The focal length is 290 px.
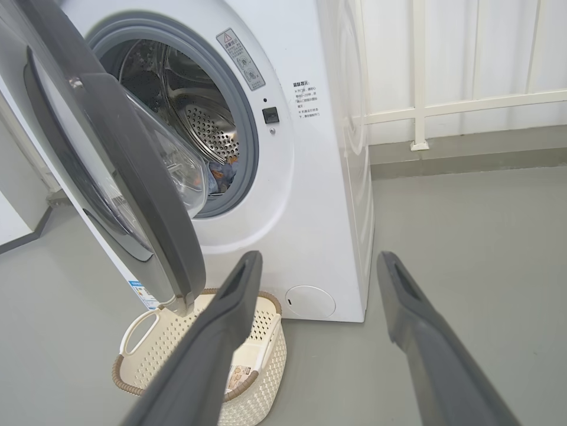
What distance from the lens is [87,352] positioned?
2.448 ft

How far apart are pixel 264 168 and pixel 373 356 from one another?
404 millimetres

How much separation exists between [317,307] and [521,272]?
469 mm

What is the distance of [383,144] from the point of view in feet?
3.891

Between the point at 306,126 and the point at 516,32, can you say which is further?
the point at 516,32

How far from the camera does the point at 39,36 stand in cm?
20.9

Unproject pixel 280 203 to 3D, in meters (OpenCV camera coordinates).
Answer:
(-0.004, -0.016, 0.487)

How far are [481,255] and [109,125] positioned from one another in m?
0.783

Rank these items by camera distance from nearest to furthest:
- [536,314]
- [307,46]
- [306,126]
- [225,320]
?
[225,320] < [307,46] < [306,126] < [536,314]

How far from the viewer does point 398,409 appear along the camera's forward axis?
450mm

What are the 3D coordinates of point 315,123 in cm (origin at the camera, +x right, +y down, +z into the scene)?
(4.3, -12.1, 38.7)

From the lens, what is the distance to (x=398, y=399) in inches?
18.17

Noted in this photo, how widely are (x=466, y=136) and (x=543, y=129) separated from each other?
28.0 centimetres

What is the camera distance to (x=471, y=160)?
99.3cm

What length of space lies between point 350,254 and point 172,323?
404mm

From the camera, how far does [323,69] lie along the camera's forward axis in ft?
1.149

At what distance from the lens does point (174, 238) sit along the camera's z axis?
0.853 ft

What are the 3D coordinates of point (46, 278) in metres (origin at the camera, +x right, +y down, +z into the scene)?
(-0.879, 0.243, 1.128)

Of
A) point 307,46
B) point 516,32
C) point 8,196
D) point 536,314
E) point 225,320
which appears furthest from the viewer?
point 8,196

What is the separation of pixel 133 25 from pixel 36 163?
1616 millimetres

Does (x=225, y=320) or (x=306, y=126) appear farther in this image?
(x=306, y=126)

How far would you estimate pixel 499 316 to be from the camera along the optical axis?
0.530 m
